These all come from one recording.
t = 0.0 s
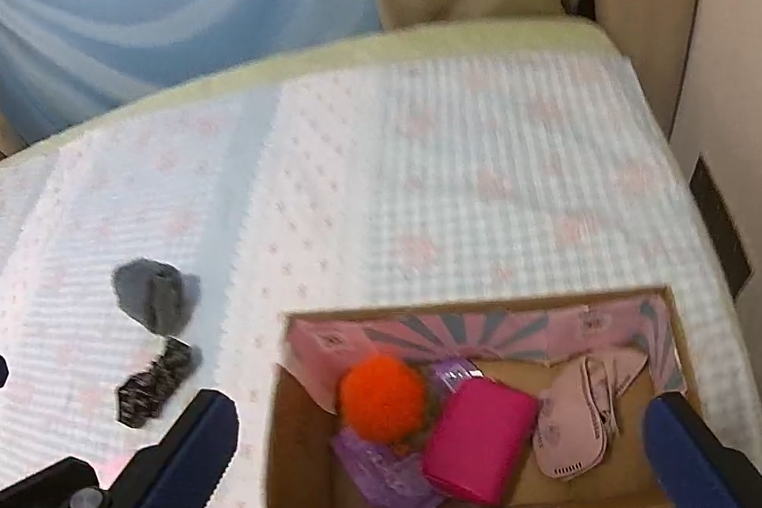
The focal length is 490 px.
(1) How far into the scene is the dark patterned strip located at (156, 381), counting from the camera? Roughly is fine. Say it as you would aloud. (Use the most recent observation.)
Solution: Forty-six centimetres.
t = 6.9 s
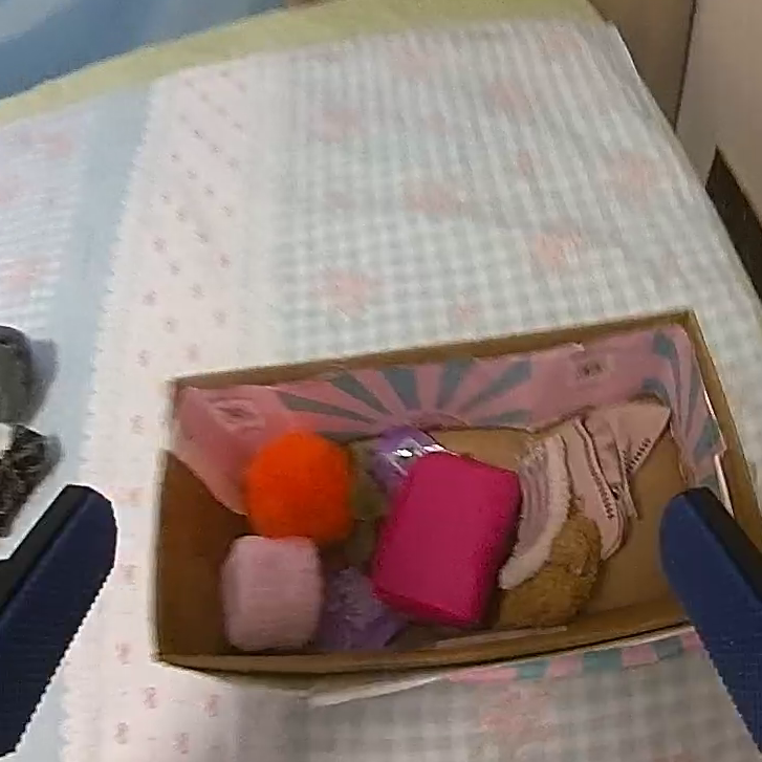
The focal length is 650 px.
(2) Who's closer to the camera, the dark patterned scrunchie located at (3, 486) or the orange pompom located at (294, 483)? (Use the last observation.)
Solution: The orange pompom.
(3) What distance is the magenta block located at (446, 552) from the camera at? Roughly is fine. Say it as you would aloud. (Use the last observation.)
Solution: Thirty-four centimetres.
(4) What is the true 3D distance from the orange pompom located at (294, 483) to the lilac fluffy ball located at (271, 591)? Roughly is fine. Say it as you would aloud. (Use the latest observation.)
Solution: Seven centimetres.
